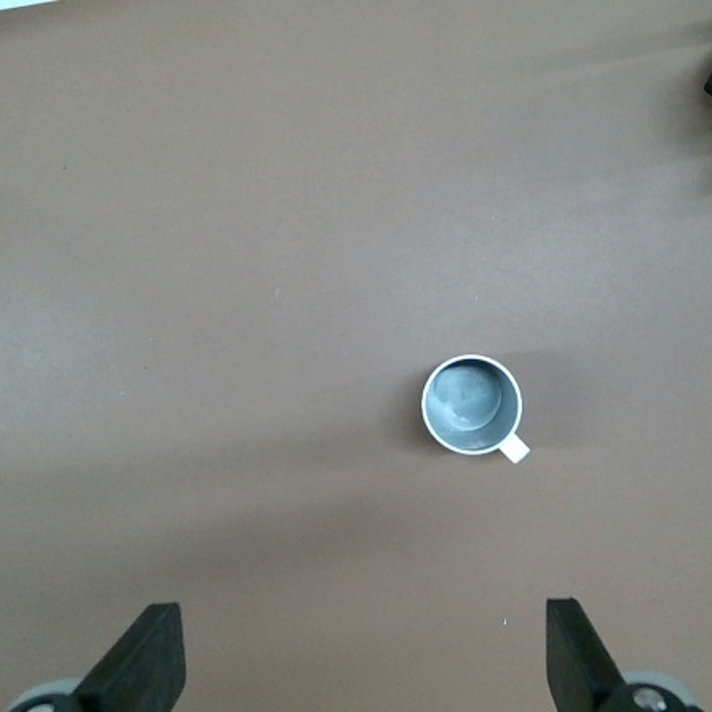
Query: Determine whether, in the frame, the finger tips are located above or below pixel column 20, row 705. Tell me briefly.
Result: In the frame, the finger tips are above pixel column 20, row 705.
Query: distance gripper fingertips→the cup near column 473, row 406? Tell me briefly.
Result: roughly 17.3 inches
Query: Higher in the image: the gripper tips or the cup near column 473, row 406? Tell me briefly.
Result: The cup near column 473, row 406 is higher in the image.
